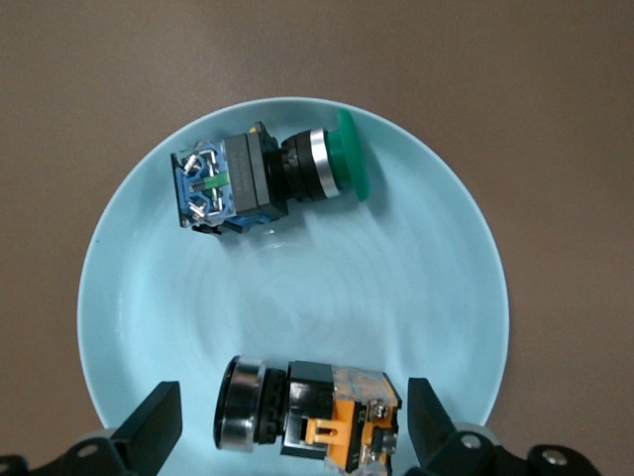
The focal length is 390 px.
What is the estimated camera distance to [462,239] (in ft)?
0.54

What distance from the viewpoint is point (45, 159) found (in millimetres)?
204

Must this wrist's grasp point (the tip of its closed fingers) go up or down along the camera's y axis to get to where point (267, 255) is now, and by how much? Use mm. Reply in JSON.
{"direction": "up", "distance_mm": 56}

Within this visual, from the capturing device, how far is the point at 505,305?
0.15 meters

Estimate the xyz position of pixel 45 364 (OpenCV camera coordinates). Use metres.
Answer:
(-0.141, 0.062, 0.195)

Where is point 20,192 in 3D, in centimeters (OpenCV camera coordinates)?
(-16.1, -2.7, 20.5)

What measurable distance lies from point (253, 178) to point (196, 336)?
0.08 m

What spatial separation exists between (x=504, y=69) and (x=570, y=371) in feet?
0.45

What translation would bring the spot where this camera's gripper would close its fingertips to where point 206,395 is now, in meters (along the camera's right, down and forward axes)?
(-0.043, 0.010, 0.016)

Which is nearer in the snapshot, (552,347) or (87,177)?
(552,347)

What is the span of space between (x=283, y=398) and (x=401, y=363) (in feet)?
0.18

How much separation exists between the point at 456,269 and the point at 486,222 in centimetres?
2.6

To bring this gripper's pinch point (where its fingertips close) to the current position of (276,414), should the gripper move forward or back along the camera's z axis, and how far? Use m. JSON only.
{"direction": "back", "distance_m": 0.024}

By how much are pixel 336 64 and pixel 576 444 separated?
0.20 m

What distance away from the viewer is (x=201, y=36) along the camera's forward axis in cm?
19.7

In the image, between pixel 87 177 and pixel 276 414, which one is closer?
pixel 276 414

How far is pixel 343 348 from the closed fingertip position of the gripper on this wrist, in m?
0.03

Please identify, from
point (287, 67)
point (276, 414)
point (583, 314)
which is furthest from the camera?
point (287, 67)

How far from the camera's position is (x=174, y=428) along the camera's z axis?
0.477 feet

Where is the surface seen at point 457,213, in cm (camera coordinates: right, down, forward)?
(5.8, -1.2, 16.2)

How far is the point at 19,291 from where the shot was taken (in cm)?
20.0

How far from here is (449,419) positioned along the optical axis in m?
0.12

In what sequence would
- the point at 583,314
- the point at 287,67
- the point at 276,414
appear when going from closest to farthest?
the point at 276,414 < the point at 583,314 < the point at 287,67

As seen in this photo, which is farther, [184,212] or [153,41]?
[153,41]

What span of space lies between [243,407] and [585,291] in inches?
5.85

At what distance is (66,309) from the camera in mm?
196

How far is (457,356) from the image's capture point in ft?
0.54
